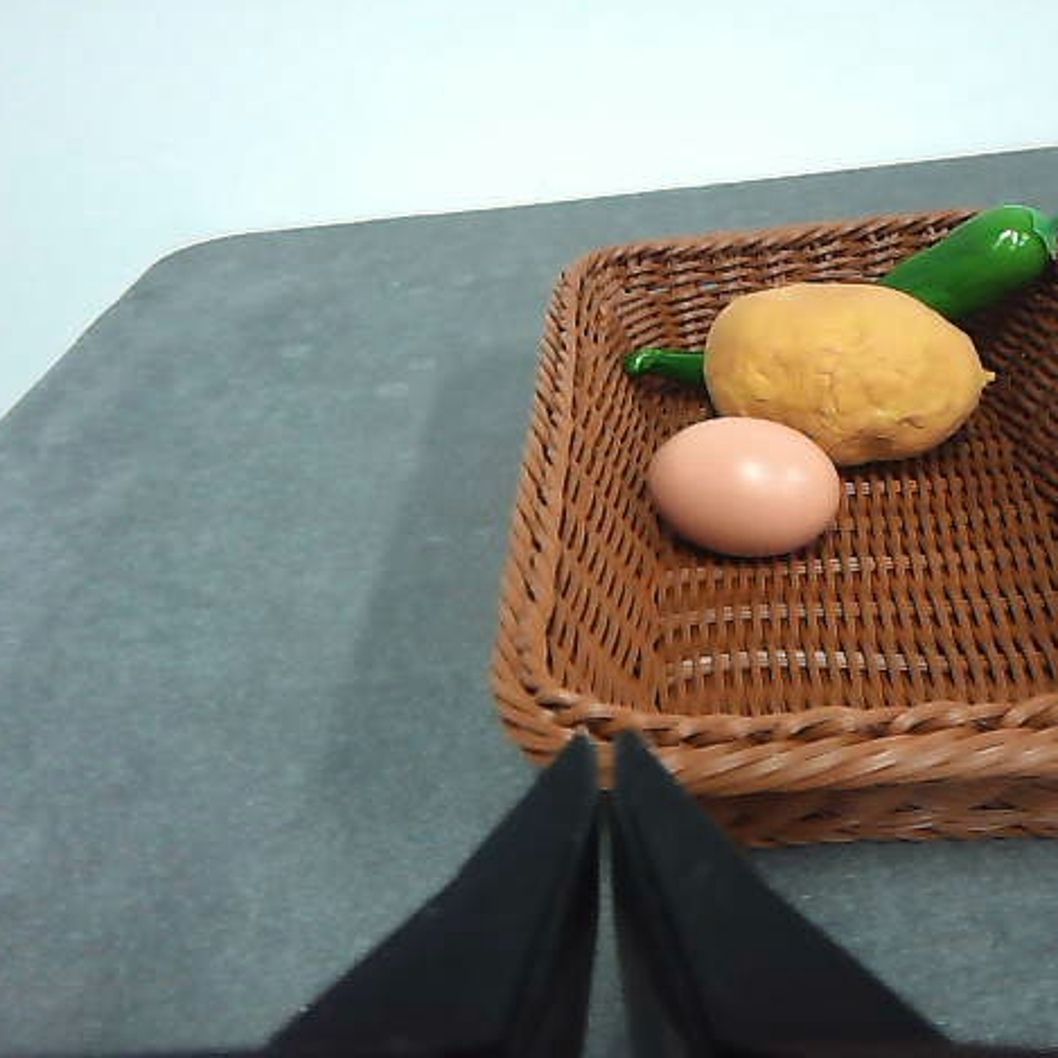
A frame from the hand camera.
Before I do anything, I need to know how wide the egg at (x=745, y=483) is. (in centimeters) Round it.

6 centimetres

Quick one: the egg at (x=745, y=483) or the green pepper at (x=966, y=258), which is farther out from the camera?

the green pepper

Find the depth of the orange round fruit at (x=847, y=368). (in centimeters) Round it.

33 centimetres

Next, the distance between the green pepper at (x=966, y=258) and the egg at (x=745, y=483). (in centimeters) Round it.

14 centimetres

